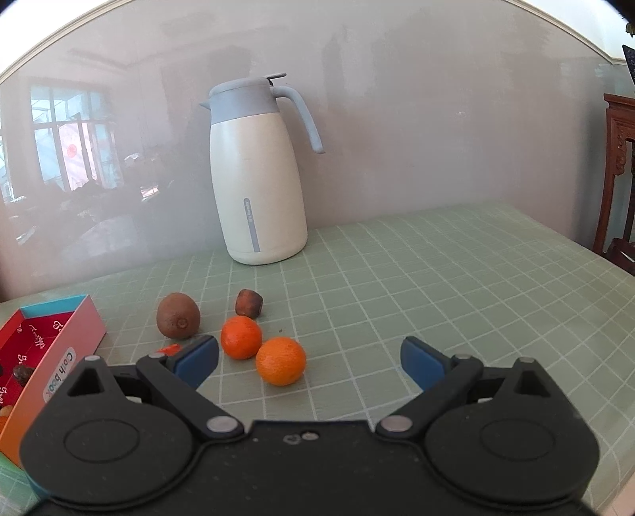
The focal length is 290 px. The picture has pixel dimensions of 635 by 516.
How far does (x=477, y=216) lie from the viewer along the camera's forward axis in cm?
48.3

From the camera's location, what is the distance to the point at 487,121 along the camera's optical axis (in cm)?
48.8

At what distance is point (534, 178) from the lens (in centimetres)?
56.1

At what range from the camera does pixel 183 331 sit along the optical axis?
26.9cm

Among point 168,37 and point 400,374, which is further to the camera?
point 168,37

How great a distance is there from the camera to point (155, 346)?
28.0 cm

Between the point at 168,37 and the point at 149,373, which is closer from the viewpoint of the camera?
the point at 149,373

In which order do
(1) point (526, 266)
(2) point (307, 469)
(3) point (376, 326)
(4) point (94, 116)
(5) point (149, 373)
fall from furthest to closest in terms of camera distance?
1. (4) point (94, 116)
2. (1) point (526, 266)
3. (3) point (376, 326)
4. (5) point (149, 373)
5. (2) point (307, 469)

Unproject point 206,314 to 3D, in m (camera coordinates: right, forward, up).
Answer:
(-0.121, 0.325, -0.052)

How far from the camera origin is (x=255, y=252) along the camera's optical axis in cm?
40.2

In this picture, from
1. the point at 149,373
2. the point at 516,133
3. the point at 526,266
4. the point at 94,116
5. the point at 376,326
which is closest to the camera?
the point at 149,373

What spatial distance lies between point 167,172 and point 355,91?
35.3 cm

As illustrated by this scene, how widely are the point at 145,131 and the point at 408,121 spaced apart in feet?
1.53

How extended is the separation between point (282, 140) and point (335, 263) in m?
0.18

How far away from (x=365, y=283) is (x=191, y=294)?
22.5 cm

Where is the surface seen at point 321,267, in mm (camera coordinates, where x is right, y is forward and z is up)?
(13, 388, 3)

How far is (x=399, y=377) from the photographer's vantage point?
214 millimetres

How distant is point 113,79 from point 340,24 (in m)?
0.41

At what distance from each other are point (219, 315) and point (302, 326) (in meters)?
0.10

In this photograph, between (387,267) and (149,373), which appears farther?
(387,267)

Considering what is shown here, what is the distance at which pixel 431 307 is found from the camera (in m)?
0.28

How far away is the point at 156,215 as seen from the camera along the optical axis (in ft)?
1.56

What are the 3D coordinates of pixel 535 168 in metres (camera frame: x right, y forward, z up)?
(0.559, 0.550, 0.252)
